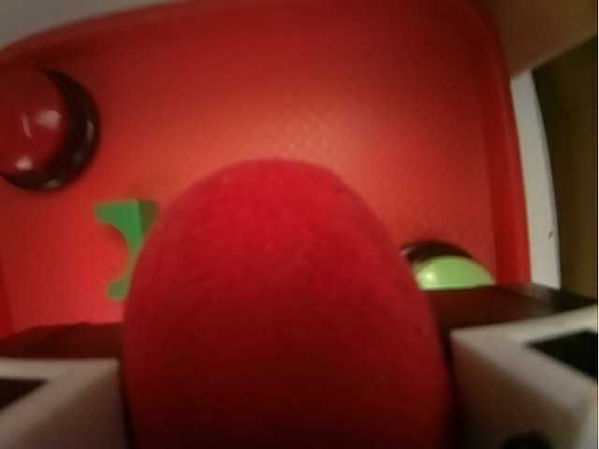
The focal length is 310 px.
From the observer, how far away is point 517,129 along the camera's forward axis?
0.699 ft

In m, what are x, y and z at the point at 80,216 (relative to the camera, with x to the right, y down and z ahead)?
(-0.146, -0.009, 0.213)

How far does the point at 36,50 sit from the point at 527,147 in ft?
1.24

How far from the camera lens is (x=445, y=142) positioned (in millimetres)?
224

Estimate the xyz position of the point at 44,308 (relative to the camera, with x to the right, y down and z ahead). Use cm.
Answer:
(-17.6, 5.8, 21.4)

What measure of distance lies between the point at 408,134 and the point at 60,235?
0.26m

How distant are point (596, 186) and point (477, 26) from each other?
145 mm

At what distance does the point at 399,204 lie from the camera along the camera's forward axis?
0.735ft

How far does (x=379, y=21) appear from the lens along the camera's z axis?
0.721ft

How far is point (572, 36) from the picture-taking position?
146 millimetres

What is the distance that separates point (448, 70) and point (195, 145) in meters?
0.20

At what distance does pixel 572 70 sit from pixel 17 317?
447 millimetres

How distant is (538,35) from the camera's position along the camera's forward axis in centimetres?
16.8

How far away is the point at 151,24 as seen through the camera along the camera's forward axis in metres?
0.21

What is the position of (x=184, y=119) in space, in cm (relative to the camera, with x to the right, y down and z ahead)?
(-7.0, -7.7, 21.5)

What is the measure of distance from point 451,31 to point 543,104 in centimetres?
9.4

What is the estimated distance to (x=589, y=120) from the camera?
193 millimetres

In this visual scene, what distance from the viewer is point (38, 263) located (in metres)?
0.21
